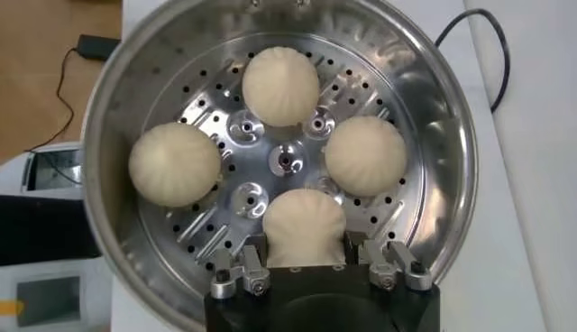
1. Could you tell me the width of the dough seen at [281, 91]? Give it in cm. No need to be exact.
Close to 7 cm.
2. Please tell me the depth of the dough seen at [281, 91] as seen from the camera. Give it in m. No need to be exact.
Around 0.25 m.
